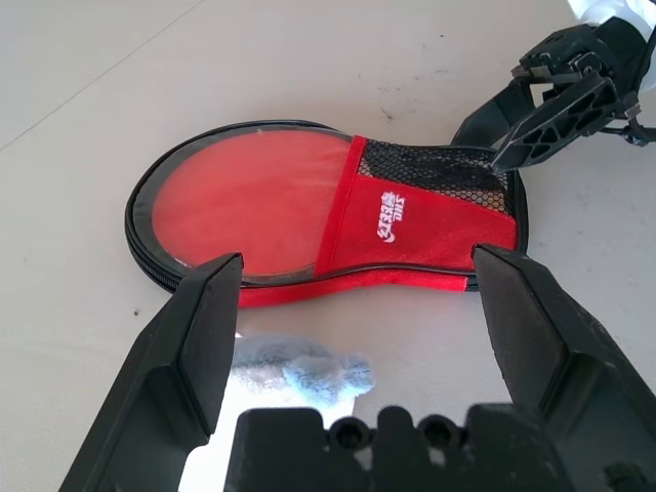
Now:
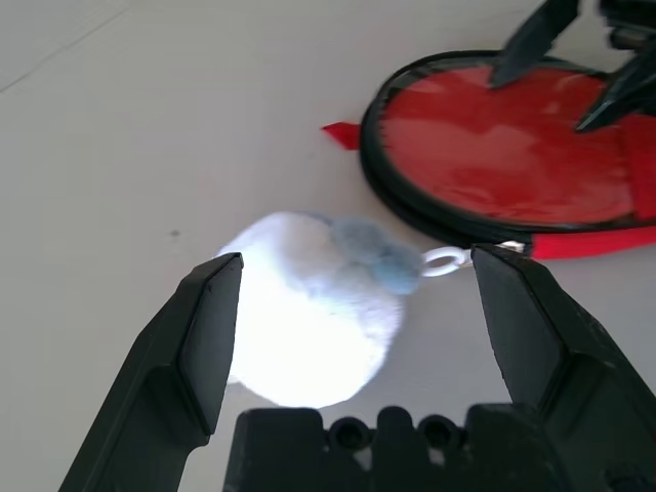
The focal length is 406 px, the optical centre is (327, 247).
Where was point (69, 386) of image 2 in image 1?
[37, 469]
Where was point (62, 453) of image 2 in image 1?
out of view
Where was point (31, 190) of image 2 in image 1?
out of view
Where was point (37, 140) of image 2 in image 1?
out of view
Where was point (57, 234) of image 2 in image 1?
[19, 315]
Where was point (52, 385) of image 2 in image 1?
[20, 471]
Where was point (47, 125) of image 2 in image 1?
[3, 207]
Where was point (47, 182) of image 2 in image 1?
[6, 265]
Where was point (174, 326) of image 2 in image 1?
on the gripper
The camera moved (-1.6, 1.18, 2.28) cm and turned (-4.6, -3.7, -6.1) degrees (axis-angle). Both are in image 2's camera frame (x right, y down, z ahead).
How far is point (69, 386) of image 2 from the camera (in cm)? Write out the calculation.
Same point in image 1: (37, 469)
Lens distortion: small
Corrected for the turn = (37, 469) rotated by (4.6, 3.7, 6.1) degrees = (66, 392)
Disparity in y = 392 - 386 = 6 px, too small to triangulate
Depth by eye ≈ 20.8 cm
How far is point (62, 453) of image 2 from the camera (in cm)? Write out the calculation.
Same point in image 1: out of view, so can't triangulate
Depth by eye ≈ 19.0 cm
